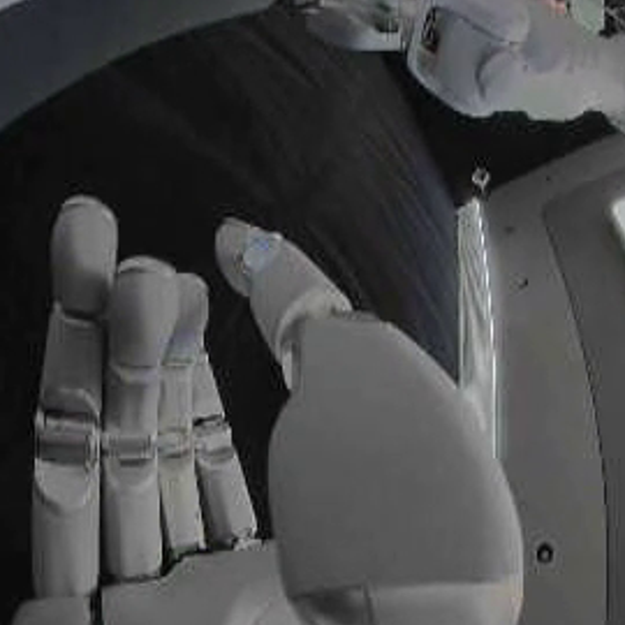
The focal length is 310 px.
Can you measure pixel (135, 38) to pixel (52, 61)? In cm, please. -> 14.2 centimetres
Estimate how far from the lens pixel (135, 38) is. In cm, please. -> 31.6 centimetres
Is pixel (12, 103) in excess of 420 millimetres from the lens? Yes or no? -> no
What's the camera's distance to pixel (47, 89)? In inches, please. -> 9.0 inches
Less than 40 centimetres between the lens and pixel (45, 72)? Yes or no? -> yes
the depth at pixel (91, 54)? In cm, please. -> 26.1 centimetres
